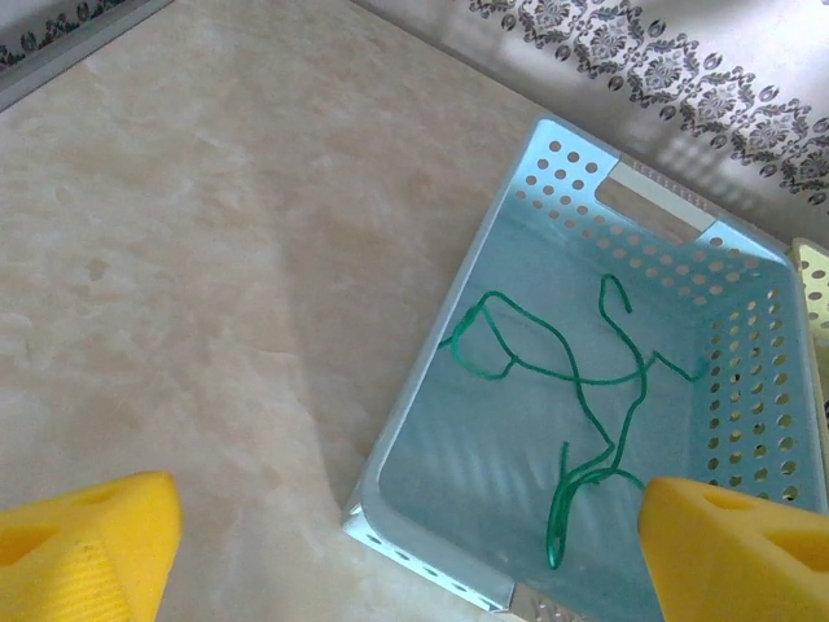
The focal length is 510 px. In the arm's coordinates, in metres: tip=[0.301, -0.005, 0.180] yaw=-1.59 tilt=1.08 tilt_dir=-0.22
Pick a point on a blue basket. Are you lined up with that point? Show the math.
Blue basket: pixel (454, 493)
Spot straight below the gripper: (274, 587)
Error right in the image ~ 0.086 m
Error up in the image ~ 0.049 m
Image right, in the arm's axes = (cos(yaw), sin(yaw)) = (cos(-1.59), sin(-1.59)) = (-0.019, -1.000)
Image up, in the arm's axes = (-sin(yaw), cos(yaw)) = (1.000, -0.019)
Move = error right * image right + error up * image up = 0.086 * (-0.019, -1.000) + 0.049 * (1.000, -0.019) = (0.047, -0.087) m
Goal = tip + move = (0.301, -0.005) + (0.047, -0.087) = (0.348, -0.092) m
Length of the move = sqrt(0.047**2 + (-0.087)**2) = 0.099 m
Lined up (within 0.02 m)? 0.099 >= 0.02, so no
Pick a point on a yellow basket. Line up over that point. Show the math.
Yellow basket: pixel (810, 258)
Spot straight below the gripper: (274, 587)
Error right in the image ~ 0.344 m
Error up in the image ~ 0.223 m
Image right, in the arm's axes = (cos(yaw), sin(yaw)) = (cos(-1.59), sin(-1.59)) = (-0.019, -1.000)
Image up, in the arm's axes = (-sin(yaw), cos(yaw)) = (1.000, -0.019)
Move = error right * image right + error up * image up = 0.344 * (-0.019, -1.000) + 0.223 * (1.000, -0.019) = (0.216, -0.348) m
Goal = tip + move = (0.301, -0.005) + (0.216, -0.348) = (0.517, -0.353) m
Length of the move = sqrt(0.216**2 + (-0.348)**2) = 0.410 m
Lined up before the move (within 0.02 m)? 0.410 >= 0.02, so no
